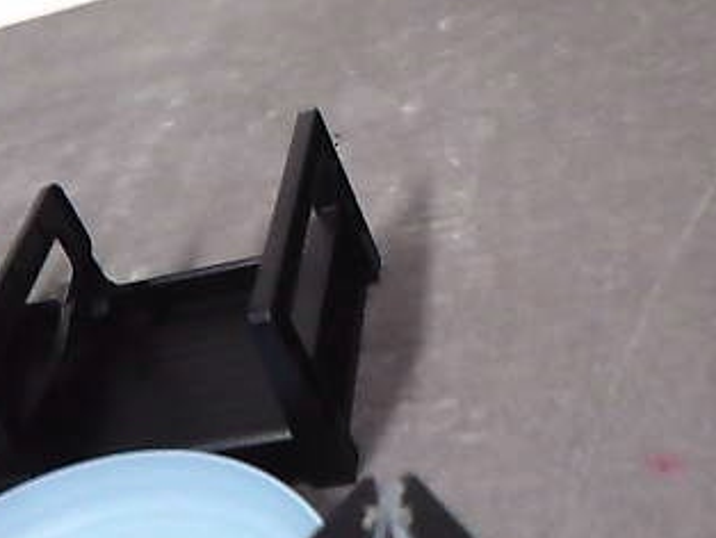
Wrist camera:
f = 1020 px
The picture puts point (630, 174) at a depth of 16.6 inches.
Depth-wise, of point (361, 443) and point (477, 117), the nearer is point (361, 443).
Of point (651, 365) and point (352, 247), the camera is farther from point (352, 247).
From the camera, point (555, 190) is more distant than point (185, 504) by 3.6 inches.
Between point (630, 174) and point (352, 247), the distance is 4.7 inches.
